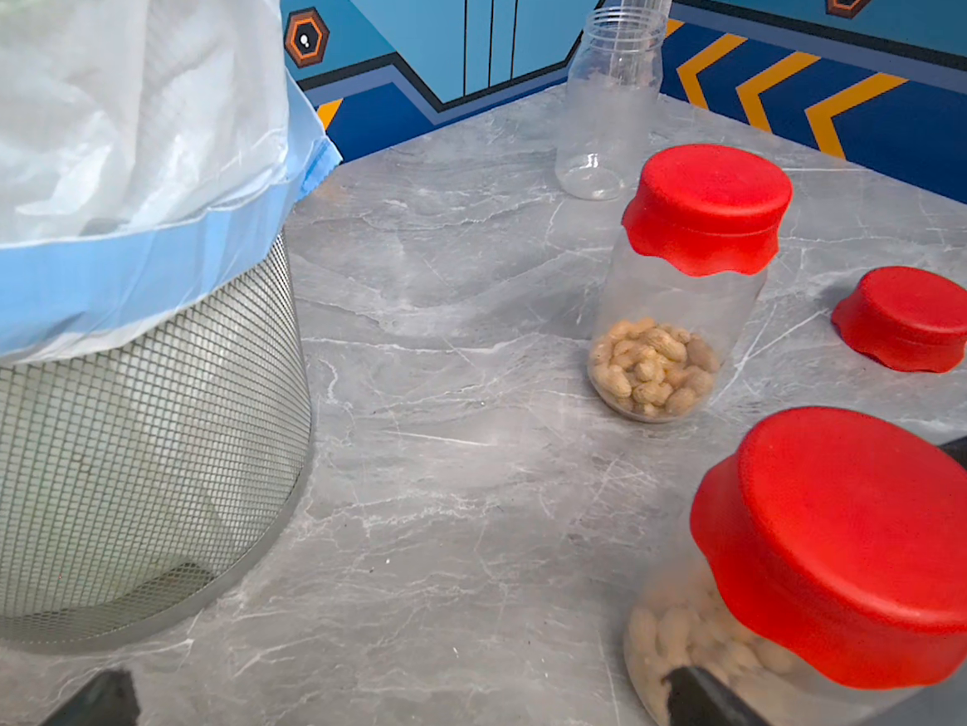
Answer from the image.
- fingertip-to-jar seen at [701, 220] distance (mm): 235
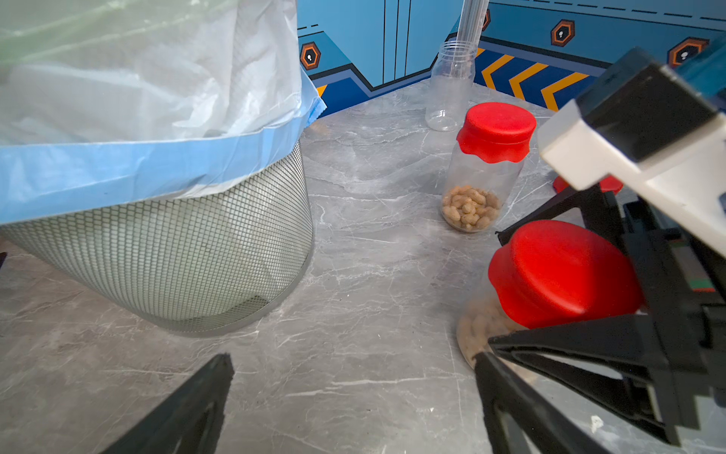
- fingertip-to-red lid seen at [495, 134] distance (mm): 238
